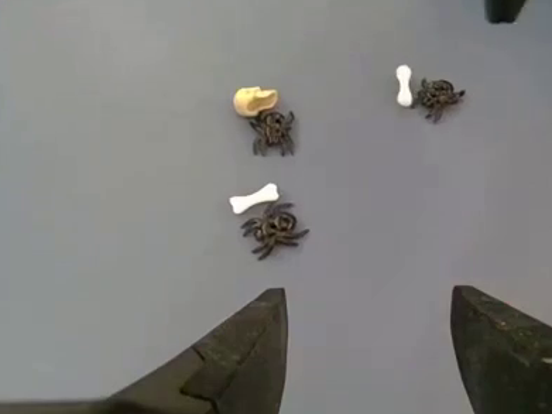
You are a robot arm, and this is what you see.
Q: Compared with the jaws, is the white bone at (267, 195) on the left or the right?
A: left
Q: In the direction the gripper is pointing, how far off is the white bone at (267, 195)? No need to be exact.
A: 14 cm
